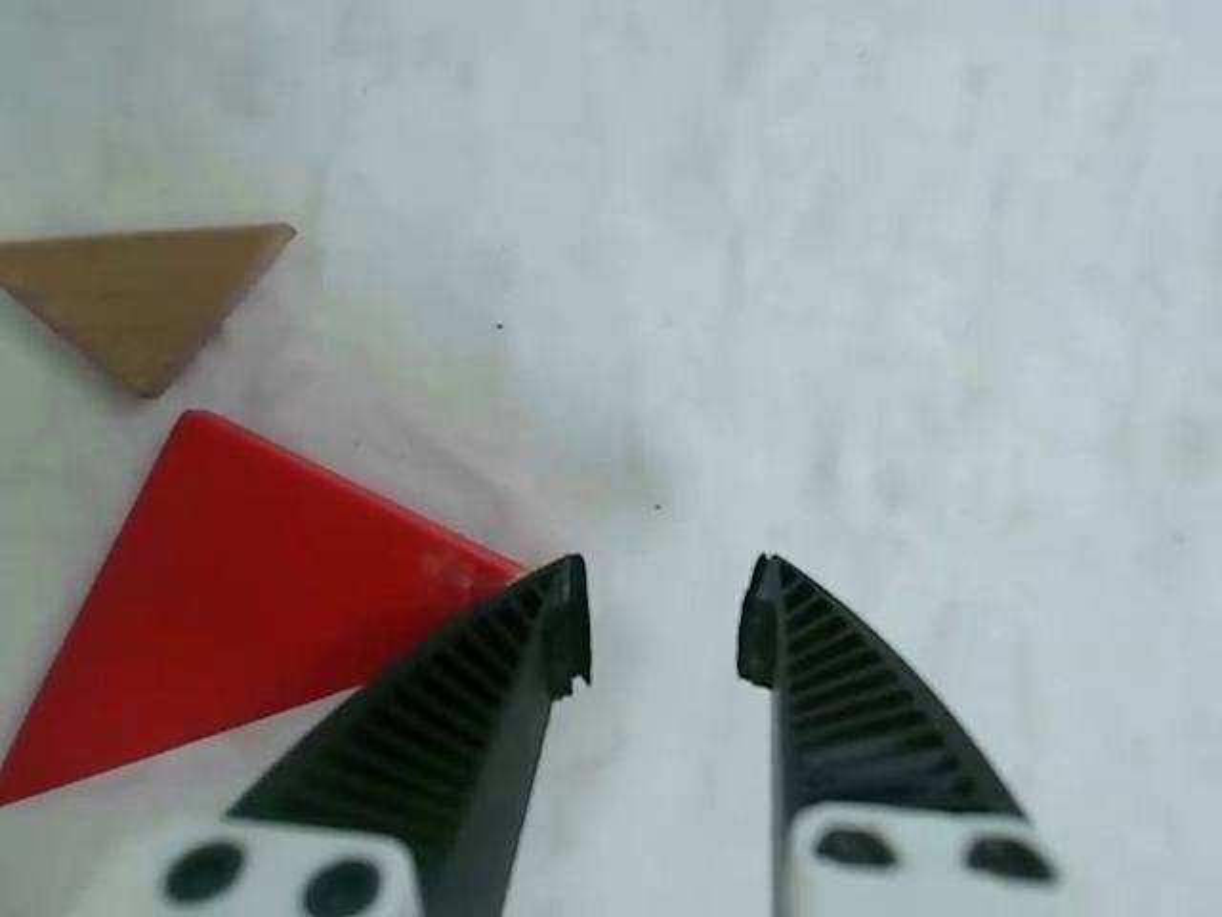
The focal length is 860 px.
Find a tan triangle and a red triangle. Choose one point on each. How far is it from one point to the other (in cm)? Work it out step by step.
Tan triangle: pixel (142, 285), depth ≈ 14.5 cm
Red triangle: pixel (251, 574), depth ≈ 14.3 cm
Offset in the image plane ≈ 5.1 cm
Depth offset = 14.5 − 14.3 = 0.2 cm
Distance = √(offset in the image plane² + depth offset²) = √(5.1² + 0.2²) = 5.1 cm
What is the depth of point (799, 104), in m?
0.157
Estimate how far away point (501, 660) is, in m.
0.109
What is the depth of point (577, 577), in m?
0.127
